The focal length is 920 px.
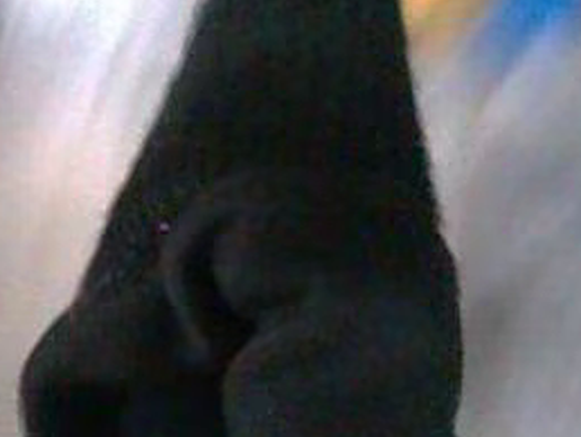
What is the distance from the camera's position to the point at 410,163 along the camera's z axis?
0.267 feet

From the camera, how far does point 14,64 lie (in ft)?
3.50

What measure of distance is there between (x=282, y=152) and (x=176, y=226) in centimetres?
1.1

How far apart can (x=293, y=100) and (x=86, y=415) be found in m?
0.04

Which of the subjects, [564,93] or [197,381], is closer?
[197,381]

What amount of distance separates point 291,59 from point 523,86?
97.7 cm

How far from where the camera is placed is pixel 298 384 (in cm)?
6.5

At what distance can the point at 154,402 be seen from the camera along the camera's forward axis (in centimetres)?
7.7

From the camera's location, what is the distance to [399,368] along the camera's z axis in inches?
2.59

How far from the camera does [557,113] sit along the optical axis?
39.35 inches

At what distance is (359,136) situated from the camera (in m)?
0.08

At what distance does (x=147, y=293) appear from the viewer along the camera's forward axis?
81 mm

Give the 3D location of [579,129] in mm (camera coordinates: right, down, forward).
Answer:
(300, -90, 987)

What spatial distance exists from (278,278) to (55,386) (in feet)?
0.11

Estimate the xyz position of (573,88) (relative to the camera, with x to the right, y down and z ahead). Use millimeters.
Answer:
(301, -135, 1019)

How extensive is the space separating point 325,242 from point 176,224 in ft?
0.05

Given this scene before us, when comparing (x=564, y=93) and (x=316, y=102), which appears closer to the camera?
(x=316, y=102)

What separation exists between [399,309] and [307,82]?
0.03 m

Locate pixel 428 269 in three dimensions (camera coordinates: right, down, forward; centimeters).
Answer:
(1.1, 0.4, 7.3)

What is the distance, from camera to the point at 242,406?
0.219 feet
